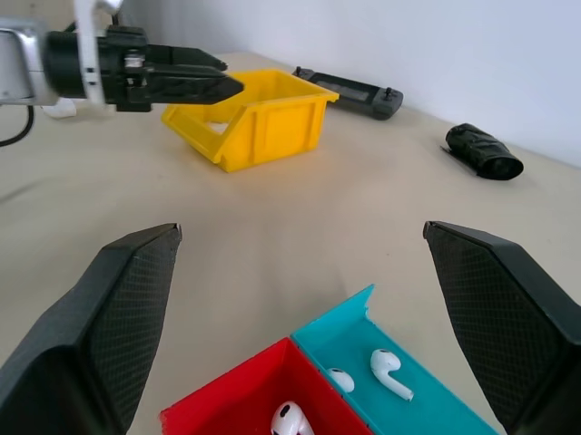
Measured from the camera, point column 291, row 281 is 27.8 cm away.
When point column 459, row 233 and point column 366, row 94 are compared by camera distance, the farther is point column 366, row 94.
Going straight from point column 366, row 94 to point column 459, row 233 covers 59.8 cm.
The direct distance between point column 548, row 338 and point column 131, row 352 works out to 7.3 cm.
